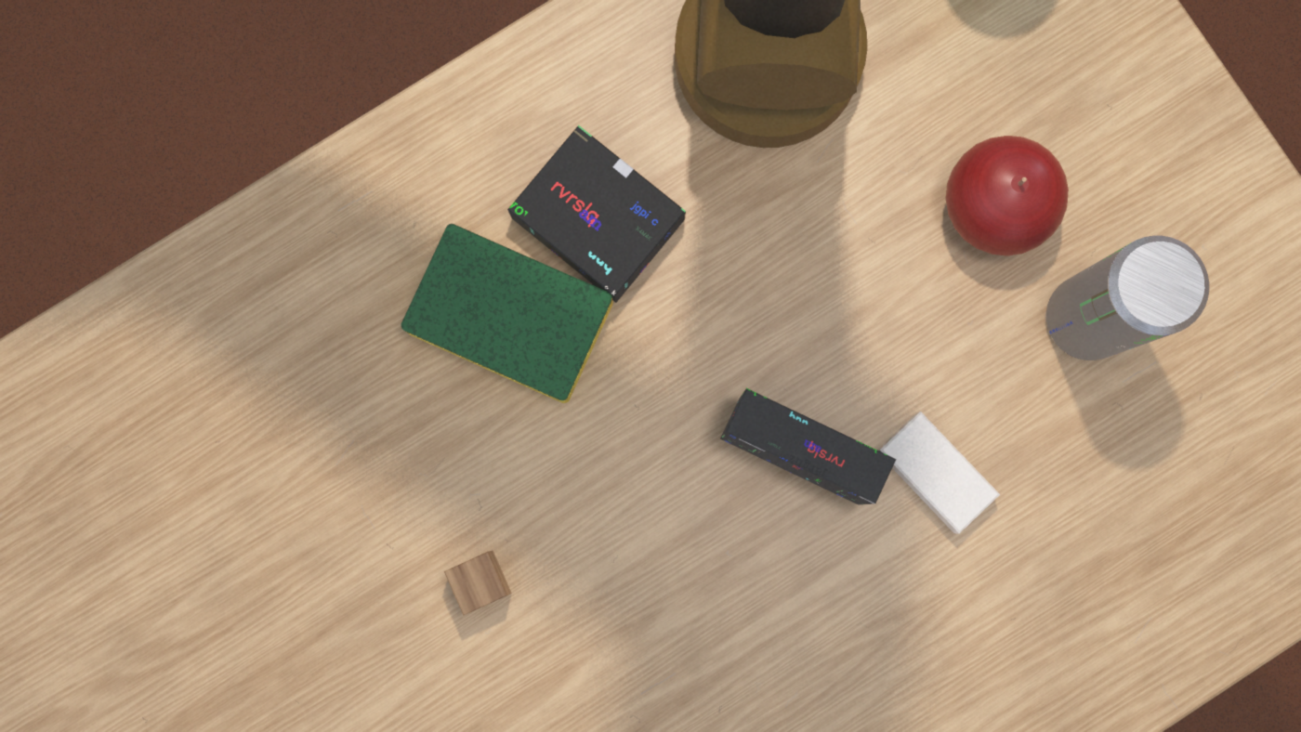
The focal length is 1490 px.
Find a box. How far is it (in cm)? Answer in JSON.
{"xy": [808, 449], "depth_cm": 83.1}
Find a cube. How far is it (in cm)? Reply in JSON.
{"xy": [478, 582], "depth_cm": 86.9}
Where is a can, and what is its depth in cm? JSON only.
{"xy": [1128, 299], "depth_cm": 77.8}
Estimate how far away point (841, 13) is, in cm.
79.8
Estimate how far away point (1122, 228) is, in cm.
91.8
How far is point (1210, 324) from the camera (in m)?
0.911
